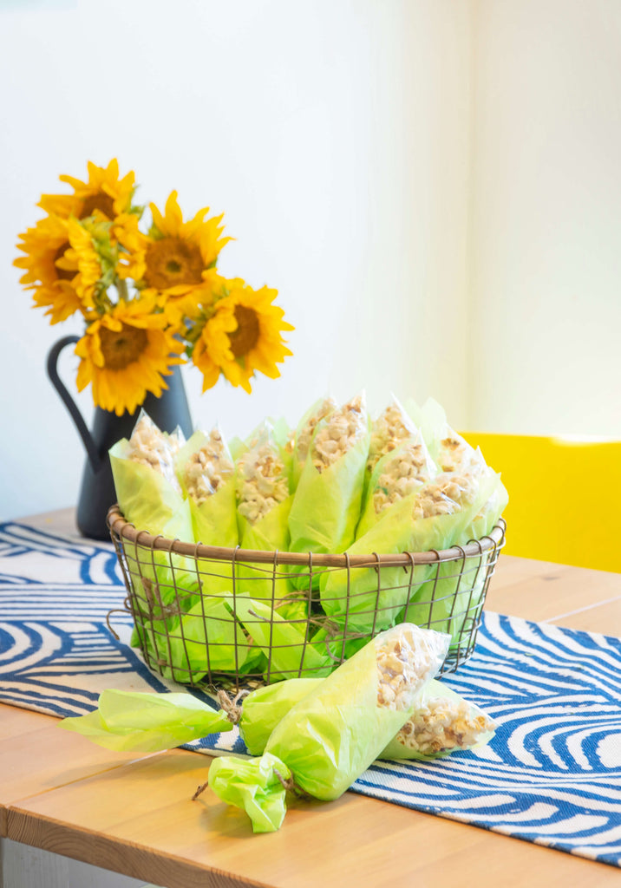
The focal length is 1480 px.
Query: From the camera's point of view, is the green tissue paper wrapper at (x=319, y=739) or the wire basket farther away?
Result: The wire basket
Query: The wooden basket rim closer than the bouquet of sunflowers? Write 1 for yes and 0 for no.
Result: 1
Query: Which has the larger depth value, the surface at (x=245, y=324) or the popcorn bag on table at (x=264, y=714)?
Result: The surface at (x=245, y=324)
